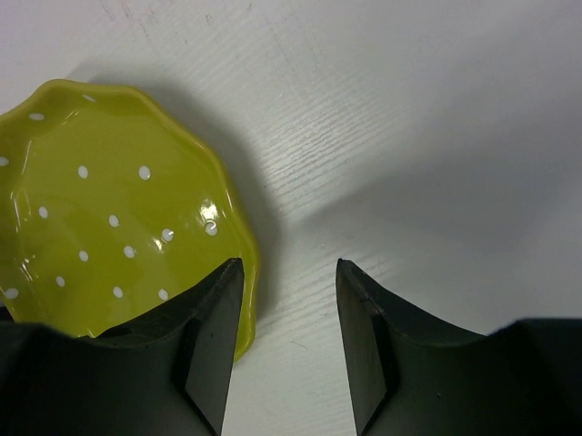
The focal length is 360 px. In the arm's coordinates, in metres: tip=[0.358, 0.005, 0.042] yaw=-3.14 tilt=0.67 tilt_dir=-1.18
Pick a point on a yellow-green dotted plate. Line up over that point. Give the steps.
Yellow-green dotted plate: pixel (122, 211)
Spot straight below the gripper: (310, 239)
Gap right in the image ~ -0.113 m
Gap up in the image ~ 0.009 m
Image right, in the arm's axes = (cos(yaw), sin(yaw)) = (cos(-3.14), sin(-3.14)) = (-1.000, -0.002)
Image up, in the arm's axes = (-sin(yaw), cos(yaw)) = (0.002, -1.000)
Move = gap right * image right + gap up * image up = -0.113 * (-1.000, -0.002) + 0.009 * (0.002, -1.000) = (0.113, -0.009) m
New position = tip + move = (0.358, 0.005) + (0.113, -0.009) = (0.471, -0.004) m
Length of the move = sqrt(0.113**2 + (-0.009)**2) = 0.113 m
Already lined up (within 0.02 m)? 0.113 >= 0.02, so no
